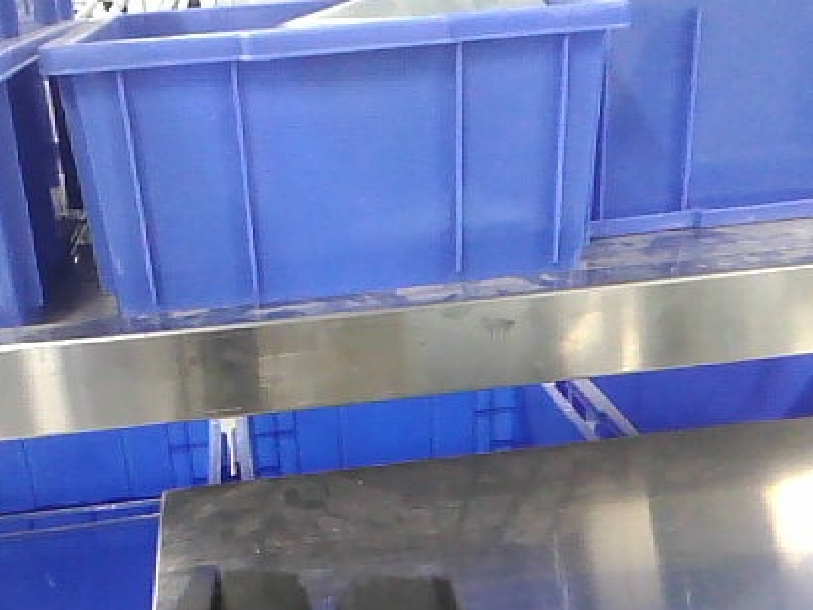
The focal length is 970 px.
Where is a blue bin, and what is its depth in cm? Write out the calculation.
Pixel: (267, 162)
Edges: (78, 169), (597, 126)
Size in pixels = √((597 − 78)² + (169 − 126)²) = 521 px
Actual size ≈ 32.7 cm
Distance from the camera = focal length × actual size / size in pixels = 970 × 32.7 / 521 = 60.9 cm
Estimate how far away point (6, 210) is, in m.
0.59
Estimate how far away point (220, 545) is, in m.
0.55
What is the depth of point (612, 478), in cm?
58.0
